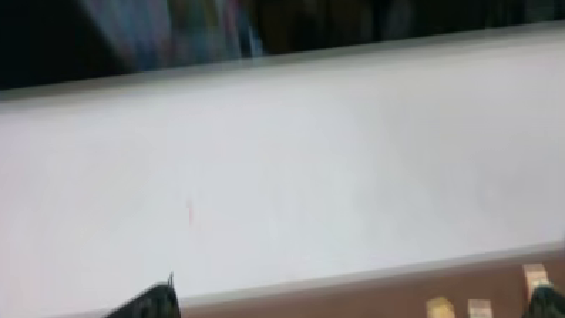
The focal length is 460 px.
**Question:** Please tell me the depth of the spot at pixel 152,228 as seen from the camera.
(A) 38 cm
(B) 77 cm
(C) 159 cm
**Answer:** B

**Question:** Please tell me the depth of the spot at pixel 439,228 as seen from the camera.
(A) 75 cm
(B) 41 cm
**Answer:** A

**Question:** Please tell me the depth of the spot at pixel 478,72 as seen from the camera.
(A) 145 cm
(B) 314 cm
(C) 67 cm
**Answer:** C

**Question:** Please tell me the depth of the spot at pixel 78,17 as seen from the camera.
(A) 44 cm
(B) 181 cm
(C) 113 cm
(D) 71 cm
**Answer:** D

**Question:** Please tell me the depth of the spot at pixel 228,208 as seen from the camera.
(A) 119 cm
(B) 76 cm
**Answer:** B

